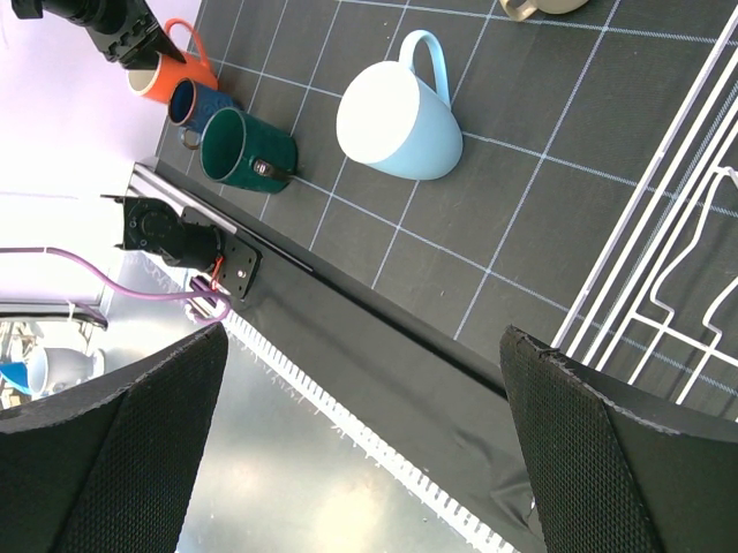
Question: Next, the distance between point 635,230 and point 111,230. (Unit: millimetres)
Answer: 518

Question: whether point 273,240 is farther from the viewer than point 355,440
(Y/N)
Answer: Y

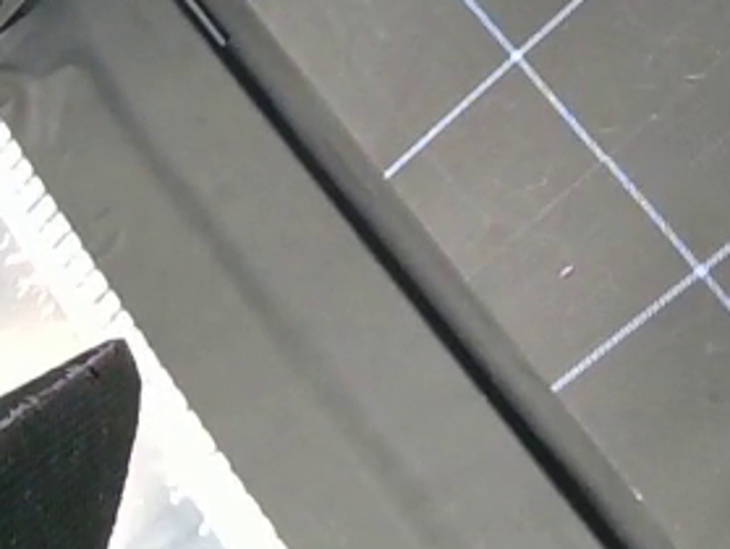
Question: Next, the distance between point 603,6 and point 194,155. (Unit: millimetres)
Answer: 183

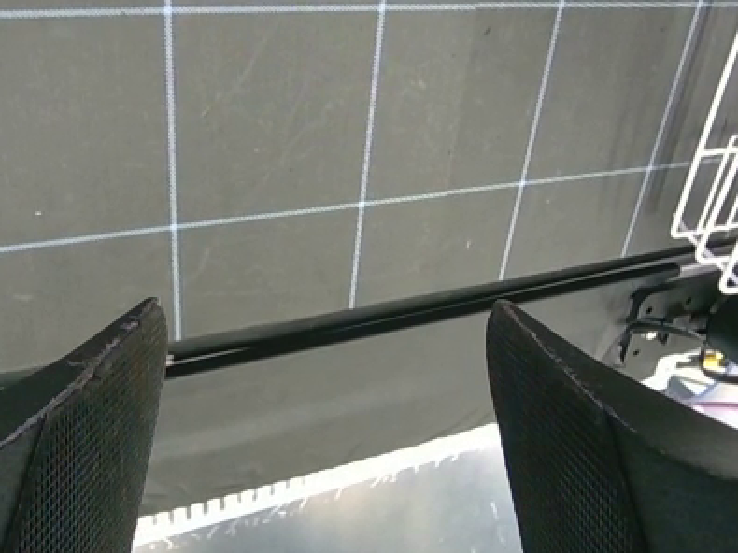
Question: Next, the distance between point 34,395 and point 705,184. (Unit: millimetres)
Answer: 520

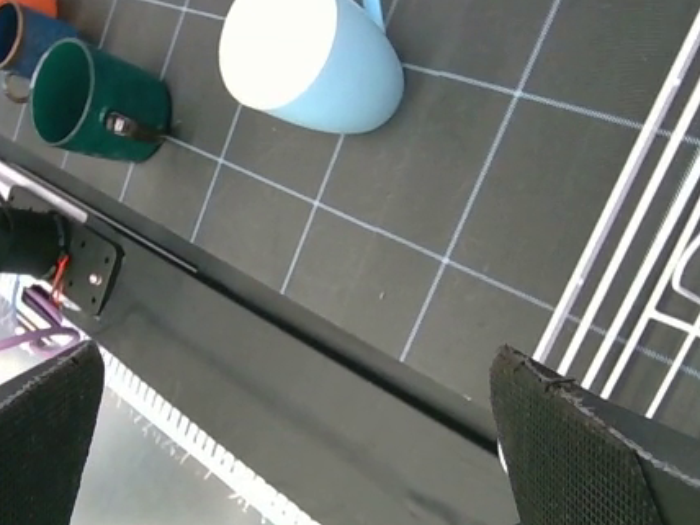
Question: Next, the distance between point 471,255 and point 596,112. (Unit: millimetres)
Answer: 106

